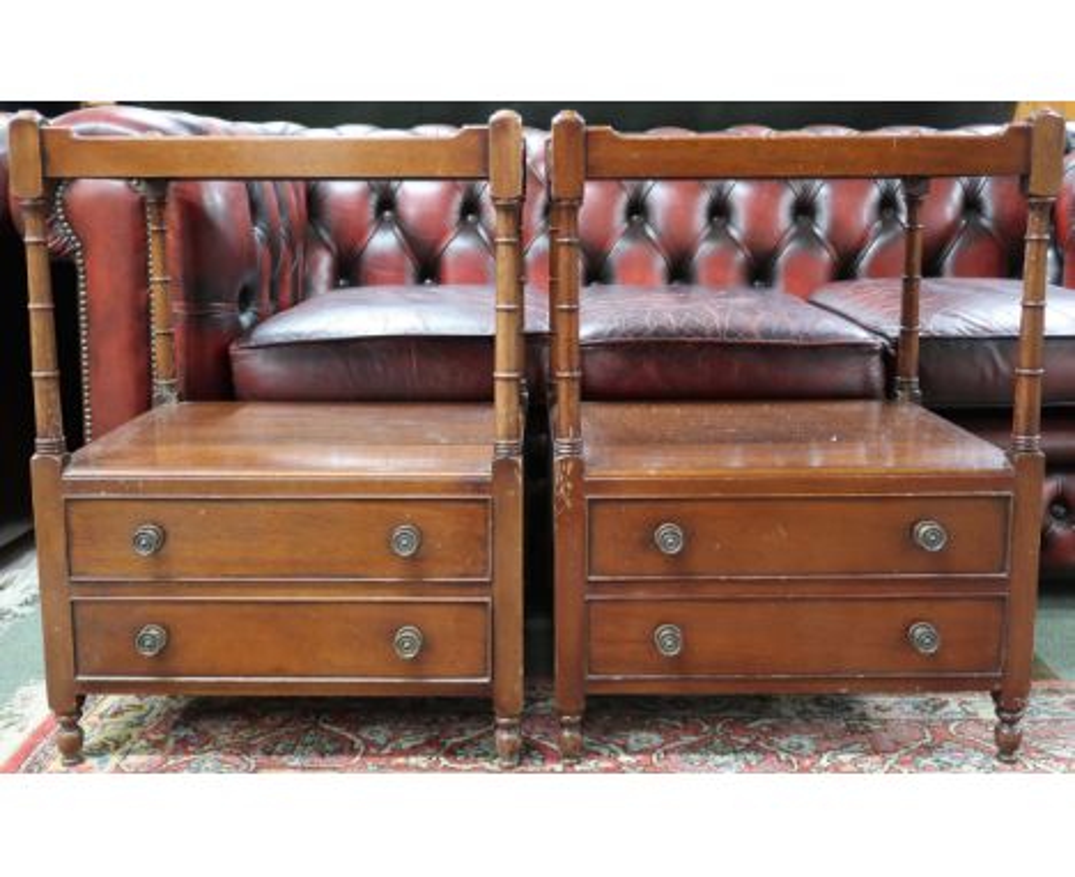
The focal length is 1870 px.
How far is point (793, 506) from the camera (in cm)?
186.5
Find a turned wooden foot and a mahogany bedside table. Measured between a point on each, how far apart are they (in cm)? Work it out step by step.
Turned wooden foot: pixel (1009, 726), depth ≈ 192.3 cm
Mahogany bedside table: pixel (279, 480), depth ≈ 185.7 cm
Difference across the image ≈ 78.5 cm
Depth difference = 192.3 - 185.7 = 6.6 cm
Total distance = √(difference across the image² + depth difference²) = √(78.5² + 6.6²) = 78.8 cm
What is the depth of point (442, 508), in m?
1.862
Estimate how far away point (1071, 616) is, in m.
2.350
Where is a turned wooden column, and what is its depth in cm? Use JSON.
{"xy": [508, 435], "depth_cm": 184.5}
